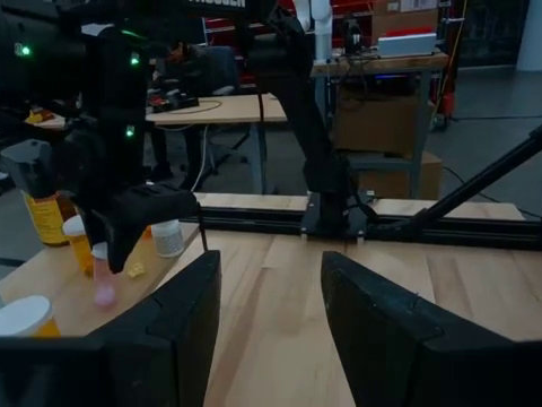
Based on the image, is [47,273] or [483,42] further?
[483,42]

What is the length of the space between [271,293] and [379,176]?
2.215 metres

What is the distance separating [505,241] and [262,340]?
0.484 metres

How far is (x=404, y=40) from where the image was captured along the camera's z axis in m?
2.292

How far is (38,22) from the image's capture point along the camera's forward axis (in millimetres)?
241

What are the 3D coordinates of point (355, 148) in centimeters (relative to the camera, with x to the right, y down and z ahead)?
(59.2, -39.0, 266.2)

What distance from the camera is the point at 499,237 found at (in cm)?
69.3

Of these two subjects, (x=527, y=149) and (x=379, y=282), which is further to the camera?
(x=527, y=149)

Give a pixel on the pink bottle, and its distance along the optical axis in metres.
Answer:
(104,293), 0.366 metres

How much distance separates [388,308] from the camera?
72mm

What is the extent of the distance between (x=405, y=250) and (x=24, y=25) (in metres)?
0.652

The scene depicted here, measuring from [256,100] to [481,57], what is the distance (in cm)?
446.4

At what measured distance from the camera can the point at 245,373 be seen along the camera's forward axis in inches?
18.13

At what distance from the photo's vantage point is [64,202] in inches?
18.59

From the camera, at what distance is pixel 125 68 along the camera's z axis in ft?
0.948

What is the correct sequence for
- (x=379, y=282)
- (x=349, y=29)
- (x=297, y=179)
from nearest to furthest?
1. (x=379, y=282)
2. (x=349, y=29)
3. (x=297, y=179)

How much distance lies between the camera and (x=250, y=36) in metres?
0.487

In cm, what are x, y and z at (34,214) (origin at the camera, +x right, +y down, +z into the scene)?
(-32.0, 1.4, 46.7)
